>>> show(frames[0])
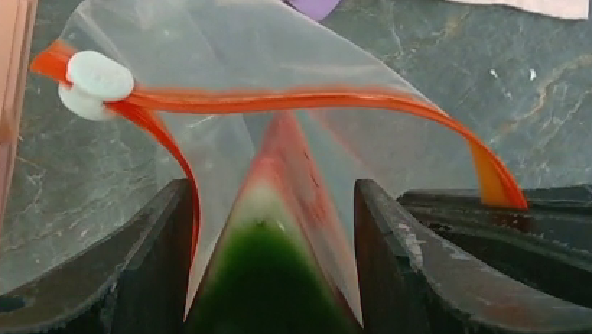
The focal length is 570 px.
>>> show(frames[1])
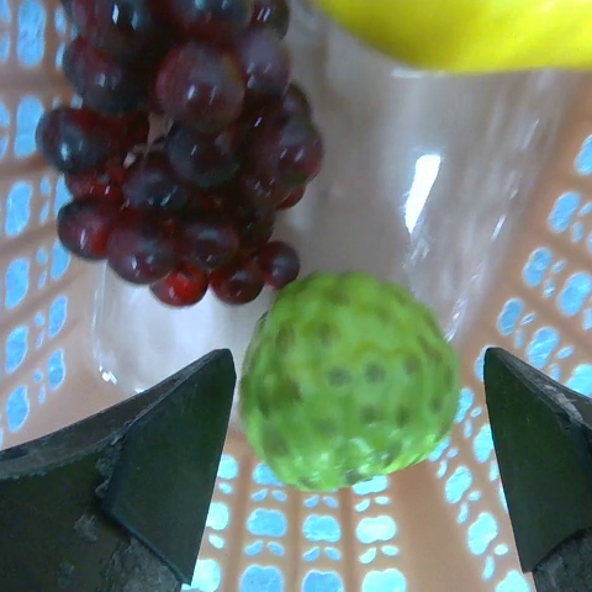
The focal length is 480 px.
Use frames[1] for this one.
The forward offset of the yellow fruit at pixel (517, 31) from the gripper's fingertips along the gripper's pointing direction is 0.04m.
